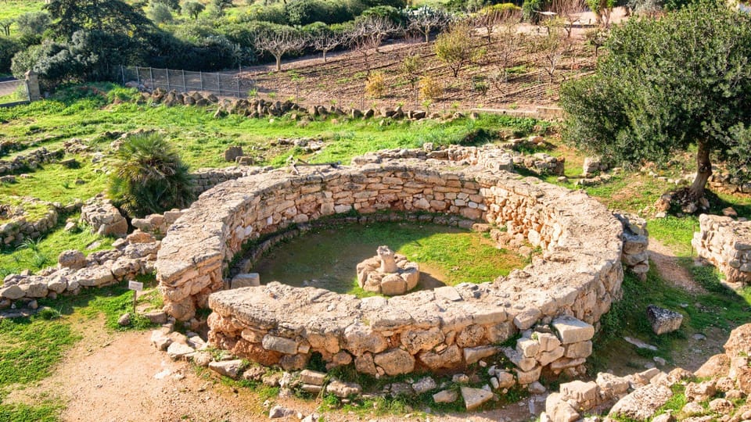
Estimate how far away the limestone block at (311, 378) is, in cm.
811.7
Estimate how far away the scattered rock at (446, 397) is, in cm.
785.2
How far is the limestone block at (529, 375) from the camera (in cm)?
810.9
